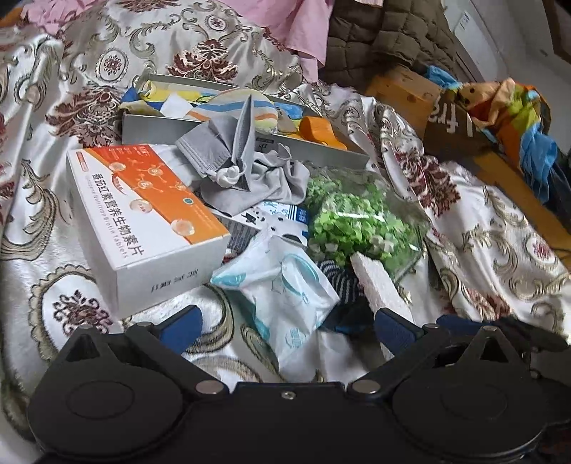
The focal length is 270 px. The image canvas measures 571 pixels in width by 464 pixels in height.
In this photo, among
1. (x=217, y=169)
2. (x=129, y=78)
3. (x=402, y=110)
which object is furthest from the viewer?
(x=402, y=110)

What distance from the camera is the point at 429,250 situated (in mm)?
304

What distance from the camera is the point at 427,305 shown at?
253 mm

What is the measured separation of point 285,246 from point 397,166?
0.341 metres

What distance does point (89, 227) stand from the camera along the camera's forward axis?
11.2cm

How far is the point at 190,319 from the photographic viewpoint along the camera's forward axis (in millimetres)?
122

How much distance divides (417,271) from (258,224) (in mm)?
181

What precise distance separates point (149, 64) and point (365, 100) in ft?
1.732

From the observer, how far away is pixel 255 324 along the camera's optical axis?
15.5 cm

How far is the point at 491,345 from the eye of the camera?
0.074 meters

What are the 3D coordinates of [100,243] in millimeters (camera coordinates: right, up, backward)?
(-90, 2, -105)

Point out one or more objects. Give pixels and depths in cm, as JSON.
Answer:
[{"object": "grey tray", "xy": [160, 130], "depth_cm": 23.7}, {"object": "grey face mask", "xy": [217, 150], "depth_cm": 20.0}, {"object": "brown quilted jacket", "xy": [385, 39], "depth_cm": 56.0}, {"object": "small printed carton", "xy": [281, 213], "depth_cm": 23.7}]

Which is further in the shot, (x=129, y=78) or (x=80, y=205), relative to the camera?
(x=129, y=78)

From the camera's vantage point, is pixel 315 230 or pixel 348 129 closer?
pixel 315 230

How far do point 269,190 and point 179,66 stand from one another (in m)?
0.414

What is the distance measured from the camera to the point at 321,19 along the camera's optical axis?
590 mm

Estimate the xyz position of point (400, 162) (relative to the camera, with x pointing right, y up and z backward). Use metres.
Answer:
(0.223, 0.168, -0.481)

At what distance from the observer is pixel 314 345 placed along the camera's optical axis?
0.184 meters
